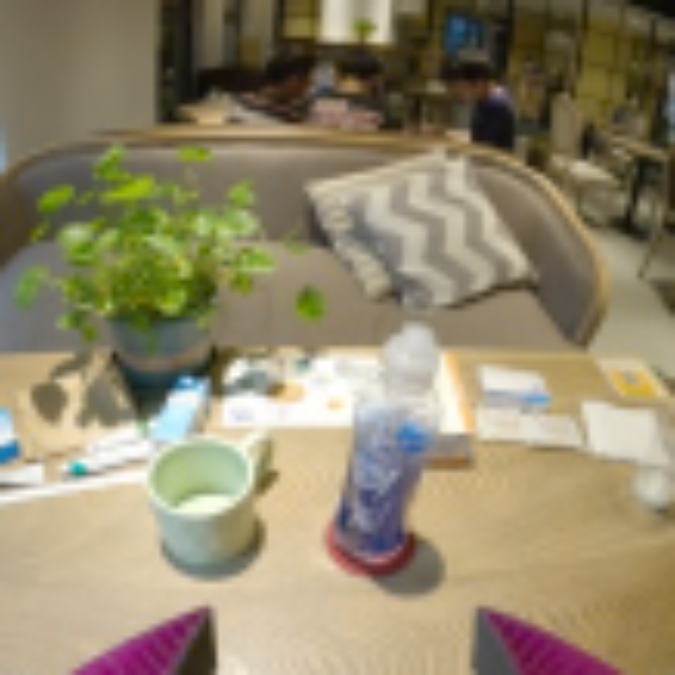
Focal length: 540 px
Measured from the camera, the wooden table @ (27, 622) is 0.38 meters away.
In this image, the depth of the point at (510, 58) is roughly 5.64 meters.
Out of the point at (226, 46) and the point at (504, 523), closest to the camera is the point at (504, 523).
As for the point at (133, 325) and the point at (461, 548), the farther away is the point at (133, 325).
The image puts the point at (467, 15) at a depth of 5.41 meters.
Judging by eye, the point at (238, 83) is 3.59 meters from the camera.
